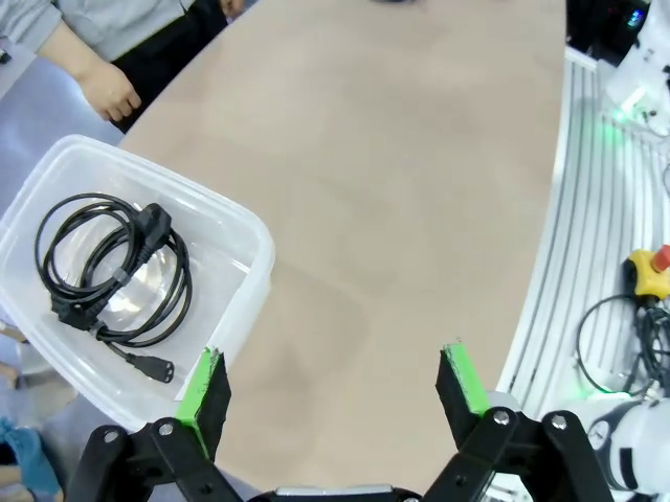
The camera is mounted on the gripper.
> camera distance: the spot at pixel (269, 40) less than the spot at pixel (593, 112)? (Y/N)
Y
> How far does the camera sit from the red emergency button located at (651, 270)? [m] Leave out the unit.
0.484
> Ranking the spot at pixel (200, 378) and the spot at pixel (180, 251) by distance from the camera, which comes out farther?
spot at pixel (180, 251)
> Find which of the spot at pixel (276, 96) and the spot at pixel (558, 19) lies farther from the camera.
spot at pixel (558, 19)
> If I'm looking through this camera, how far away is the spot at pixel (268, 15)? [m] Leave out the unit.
0.597
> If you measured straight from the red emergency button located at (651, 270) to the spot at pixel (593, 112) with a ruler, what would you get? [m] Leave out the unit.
0.419
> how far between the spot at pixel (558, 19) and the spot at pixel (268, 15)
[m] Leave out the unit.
0.619
